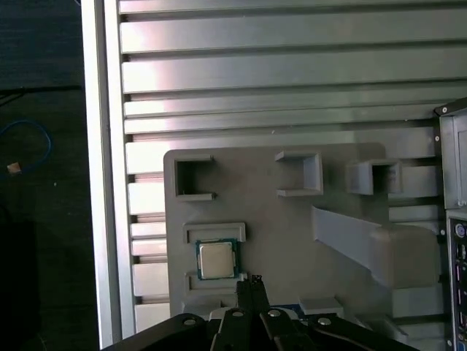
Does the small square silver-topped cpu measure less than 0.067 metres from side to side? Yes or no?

Yes.

